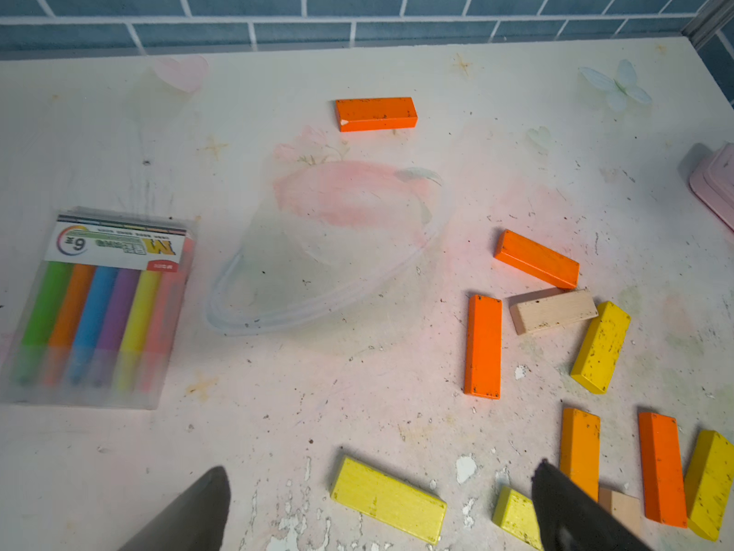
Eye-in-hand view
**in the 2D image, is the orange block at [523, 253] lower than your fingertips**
no

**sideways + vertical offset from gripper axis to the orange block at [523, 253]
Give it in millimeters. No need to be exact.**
right: 147, down: 24

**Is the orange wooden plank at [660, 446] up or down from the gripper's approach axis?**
down

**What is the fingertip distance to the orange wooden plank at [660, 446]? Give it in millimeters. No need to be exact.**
342

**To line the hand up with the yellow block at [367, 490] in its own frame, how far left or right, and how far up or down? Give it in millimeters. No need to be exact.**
left: 11, down: 147

